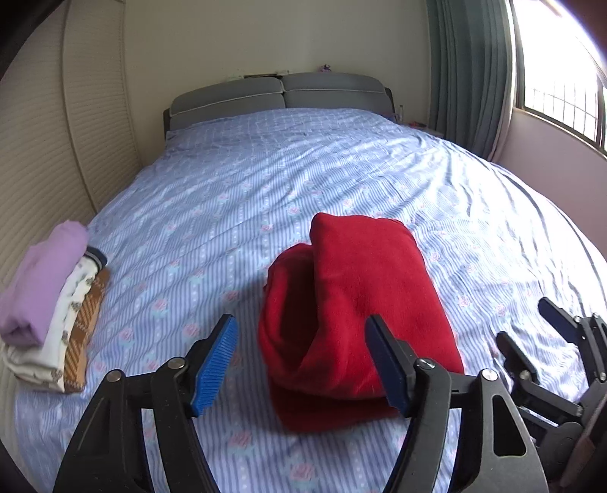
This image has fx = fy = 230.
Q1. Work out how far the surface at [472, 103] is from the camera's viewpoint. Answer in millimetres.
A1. roughly 1235 mm

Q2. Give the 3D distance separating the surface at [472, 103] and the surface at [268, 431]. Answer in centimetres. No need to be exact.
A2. roughly 234 cm

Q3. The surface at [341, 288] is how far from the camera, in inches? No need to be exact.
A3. roughly 7 in

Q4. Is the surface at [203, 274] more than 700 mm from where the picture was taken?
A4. no

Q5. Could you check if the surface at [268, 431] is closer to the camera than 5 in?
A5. no

